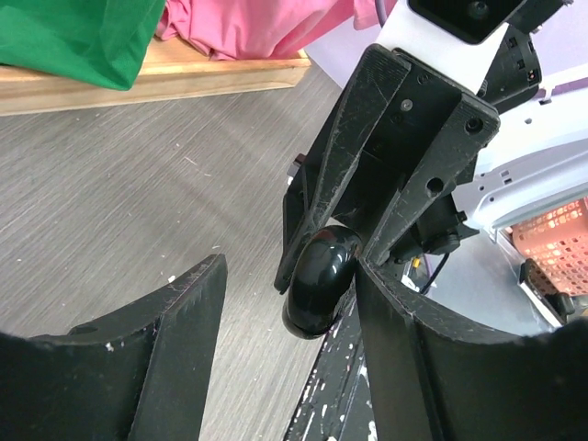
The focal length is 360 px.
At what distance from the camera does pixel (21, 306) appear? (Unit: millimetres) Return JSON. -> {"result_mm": 293}
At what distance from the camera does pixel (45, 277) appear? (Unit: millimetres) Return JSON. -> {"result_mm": 311}
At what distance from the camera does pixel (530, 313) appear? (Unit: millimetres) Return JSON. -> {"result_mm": 762}
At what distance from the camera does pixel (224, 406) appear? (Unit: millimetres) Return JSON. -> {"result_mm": 351}
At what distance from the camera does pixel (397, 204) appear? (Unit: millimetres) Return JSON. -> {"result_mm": 170}
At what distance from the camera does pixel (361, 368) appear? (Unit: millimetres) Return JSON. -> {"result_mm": 458}
